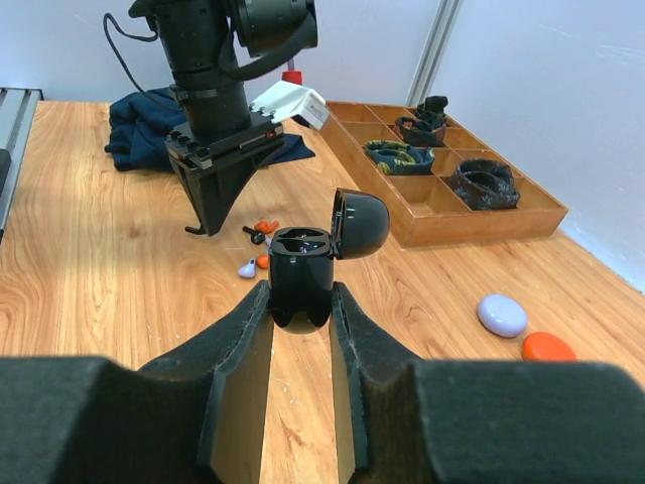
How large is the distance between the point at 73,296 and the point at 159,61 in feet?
1.563

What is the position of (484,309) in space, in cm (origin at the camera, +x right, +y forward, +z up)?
(17.0, 40.3, -7.2)

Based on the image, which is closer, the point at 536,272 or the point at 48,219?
the point at 48,219

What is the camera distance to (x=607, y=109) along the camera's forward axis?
1.803 ft

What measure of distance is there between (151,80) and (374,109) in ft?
1.298

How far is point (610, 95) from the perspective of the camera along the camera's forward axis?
1.787 feet

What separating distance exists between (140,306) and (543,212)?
1.673 ft

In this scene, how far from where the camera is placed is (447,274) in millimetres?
460

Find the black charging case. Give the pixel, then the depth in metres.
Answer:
[302, 274], 0.116 metres

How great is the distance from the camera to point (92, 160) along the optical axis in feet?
1.638

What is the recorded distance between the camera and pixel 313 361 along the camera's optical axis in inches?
13.09

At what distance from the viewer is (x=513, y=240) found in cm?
54.8

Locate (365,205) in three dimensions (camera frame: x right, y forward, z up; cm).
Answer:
(1.4, 12.2, 1.1)

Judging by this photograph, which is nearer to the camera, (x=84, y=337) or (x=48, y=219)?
(x=84, y=337)

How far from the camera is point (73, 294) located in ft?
1.104

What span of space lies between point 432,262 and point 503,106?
404 mm

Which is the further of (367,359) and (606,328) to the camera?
(606,328)

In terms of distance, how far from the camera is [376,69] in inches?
32.24
